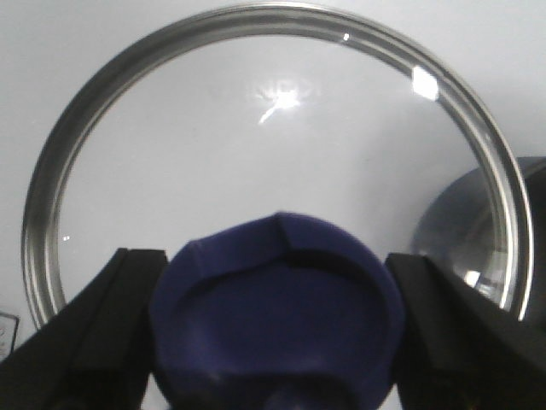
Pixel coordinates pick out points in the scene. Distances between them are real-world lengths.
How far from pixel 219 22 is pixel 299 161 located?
15.9 centimetres

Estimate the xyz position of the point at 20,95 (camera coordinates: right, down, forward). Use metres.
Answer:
(-0.183, -0.065, 0.304)

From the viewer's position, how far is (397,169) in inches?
11.83

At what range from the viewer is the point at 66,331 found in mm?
79

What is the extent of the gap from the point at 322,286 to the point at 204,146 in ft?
0.75

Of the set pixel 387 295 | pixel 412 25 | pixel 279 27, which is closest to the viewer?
pixel 387 295

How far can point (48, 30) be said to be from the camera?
0.987ft

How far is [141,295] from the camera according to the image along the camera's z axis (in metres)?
0.09

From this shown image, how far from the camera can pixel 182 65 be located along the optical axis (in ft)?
0.98

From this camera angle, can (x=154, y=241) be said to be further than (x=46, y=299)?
Yes

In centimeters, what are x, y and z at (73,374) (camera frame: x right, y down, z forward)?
(-3.4, 3.2, 7.2)

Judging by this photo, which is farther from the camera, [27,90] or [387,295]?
[27,90]

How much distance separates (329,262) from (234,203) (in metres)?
0.22

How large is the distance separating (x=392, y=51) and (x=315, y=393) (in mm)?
124

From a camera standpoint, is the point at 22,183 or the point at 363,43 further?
the point at 22,183

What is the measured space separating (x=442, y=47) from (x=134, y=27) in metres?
0.22

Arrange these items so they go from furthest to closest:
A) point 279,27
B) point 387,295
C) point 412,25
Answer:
point 412,25 → point 279,27 → point 387,295

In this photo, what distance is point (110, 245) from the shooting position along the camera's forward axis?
12.14 inches

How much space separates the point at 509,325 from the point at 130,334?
7.1 cm

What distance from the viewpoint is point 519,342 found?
0.244 feet

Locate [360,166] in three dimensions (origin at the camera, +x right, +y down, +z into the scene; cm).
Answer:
(6.2, -1.4, 30.1)

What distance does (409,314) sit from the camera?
0.296ft

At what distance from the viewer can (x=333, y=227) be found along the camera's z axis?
9.1 centimetres
